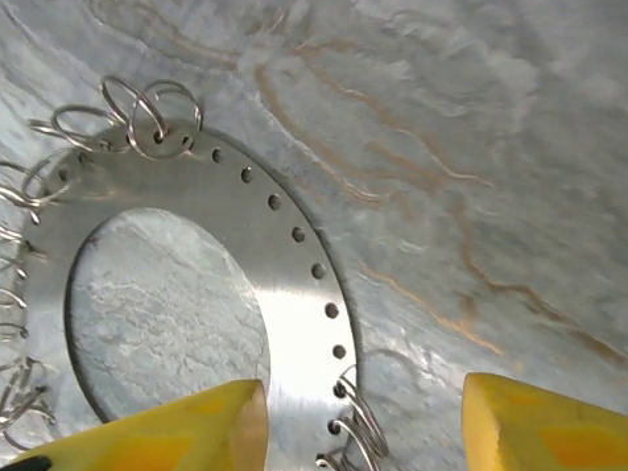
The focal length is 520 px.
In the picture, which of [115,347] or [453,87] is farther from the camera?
[115,347]

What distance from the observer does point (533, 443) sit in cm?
6.6

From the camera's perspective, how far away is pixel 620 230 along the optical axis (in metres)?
0.108

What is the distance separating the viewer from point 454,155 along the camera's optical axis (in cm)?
12.2

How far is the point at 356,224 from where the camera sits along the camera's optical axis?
0.137 m

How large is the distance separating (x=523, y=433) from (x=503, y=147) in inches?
2.73

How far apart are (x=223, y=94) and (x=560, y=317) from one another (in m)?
0.108

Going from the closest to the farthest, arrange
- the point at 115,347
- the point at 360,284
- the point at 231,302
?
the point at 360,284, the point at 231,302, the point at 115,347

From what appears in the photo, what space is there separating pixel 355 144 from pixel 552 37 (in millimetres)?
53

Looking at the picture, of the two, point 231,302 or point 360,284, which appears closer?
point 360,284

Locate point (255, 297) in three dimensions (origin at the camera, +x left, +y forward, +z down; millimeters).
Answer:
(17, 156, 18)

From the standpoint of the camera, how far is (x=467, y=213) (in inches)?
4.83

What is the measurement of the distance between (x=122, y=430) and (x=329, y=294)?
0.248 ft

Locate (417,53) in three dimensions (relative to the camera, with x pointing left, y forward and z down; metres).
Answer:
(-0.025, 0.122, -0.045)

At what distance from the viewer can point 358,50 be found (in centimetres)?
12.9

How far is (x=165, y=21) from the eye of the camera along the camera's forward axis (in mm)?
156

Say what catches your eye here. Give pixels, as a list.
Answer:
- keyring (293, 272)

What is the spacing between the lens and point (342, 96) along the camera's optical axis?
0.437 feet
